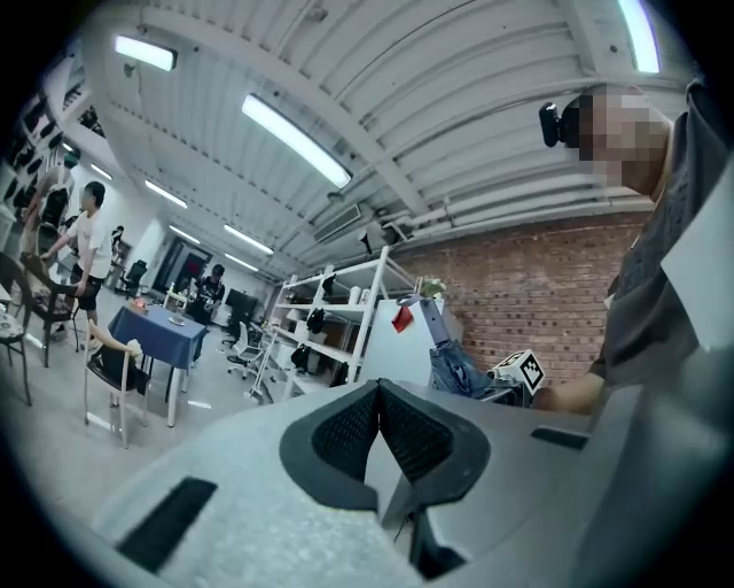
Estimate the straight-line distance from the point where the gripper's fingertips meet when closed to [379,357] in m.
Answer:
1.08

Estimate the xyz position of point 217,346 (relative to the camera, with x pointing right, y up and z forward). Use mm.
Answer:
(-3675, -1217, 3210)

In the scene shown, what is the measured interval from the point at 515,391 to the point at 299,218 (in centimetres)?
338.3

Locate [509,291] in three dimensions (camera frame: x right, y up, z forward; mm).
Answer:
(1141, 31, 1230)

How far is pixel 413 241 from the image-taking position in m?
2.17

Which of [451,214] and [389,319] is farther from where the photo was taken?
[451,214]

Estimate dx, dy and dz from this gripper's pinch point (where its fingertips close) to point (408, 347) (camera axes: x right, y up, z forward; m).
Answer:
(0.209, -0.264, 0.901)

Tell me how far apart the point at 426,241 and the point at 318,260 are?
3.05 meters

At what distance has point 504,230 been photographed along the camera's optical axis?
143.9cm

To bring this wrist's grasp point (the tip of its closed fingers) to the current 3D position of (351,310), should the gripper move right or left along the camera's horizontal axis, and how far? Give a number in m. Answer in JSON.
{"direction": "left", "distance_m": 0.190}

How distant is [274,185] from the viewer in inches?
84.78

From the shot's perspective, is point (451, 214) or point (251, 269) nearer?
point (451, 214)

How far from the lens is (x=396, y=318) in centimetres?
112.1

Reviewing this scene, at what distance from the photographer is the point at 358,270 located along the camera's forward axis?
171.3cm

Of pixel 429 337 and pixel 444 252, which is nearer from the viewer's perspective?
pixel 429 337

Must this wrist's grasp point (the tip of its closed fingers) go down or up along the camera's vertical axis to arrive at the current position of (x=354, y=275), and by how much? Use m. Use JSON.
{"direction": "up", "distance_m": 0.266}

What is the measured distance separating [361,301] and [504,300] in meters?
1.22

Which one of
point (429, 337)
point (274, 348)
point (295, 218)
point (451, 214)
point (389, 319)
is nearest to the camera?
point (429, 337)

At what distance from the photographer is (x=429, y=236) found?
6.028 feet

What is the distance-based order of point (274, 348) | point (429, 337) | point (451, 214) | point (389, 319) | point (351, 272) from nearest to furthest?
point (429, 337) → point (389, 319) → point (451, 214) → point (351, 272) → point (274, 348)

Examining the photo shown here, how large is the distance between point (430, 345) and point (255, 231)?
4.54m

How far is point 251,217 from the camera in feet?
10.09

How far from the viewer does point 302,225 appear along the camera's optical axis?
2865 mm

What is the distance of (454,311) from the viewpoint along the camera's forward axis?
4.955ft

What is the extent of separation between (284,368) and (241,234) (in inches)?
118.04

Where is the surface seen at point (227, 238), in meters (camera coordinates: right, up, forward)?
(-4.321, 1.686, 4.154)

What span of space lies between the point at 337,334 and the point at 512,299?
7.003 feet
